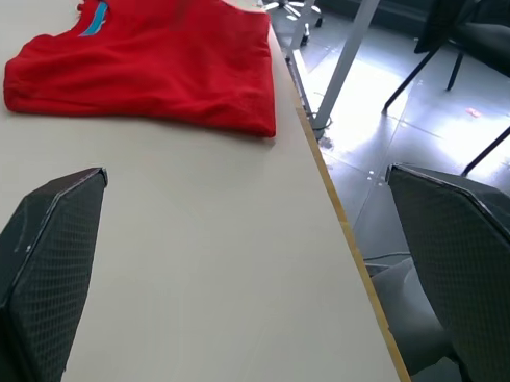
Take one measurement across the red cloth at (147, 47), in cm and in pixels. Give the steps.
True span ≈ 21.7 cm
Edge pixels: (36, 37), (271, 60)
Apparent span = sqrt((271 - 36)^2 + (60 - 37)^2) = 236 px
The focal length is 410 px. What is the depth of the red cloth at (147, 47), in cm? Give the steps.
Depth = focal length * true span / apparent span = 410 * 21.7 / 236 = 37.7 cm
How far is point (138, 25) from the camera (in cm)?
42.3
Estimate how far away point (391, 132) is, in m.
1.677
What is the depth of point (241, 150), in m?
0.302
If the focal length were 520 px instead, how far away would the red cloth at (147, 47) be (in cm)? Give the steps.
Depth = focal length * true span / apparent span = 520 * 21.7 / 236 = 47.8 cm
